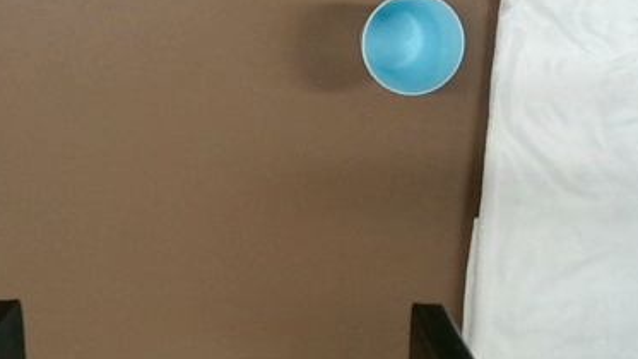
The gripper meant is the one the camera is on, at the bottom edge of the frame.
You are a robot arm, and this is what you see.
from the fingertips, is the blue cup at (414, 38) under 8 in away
no
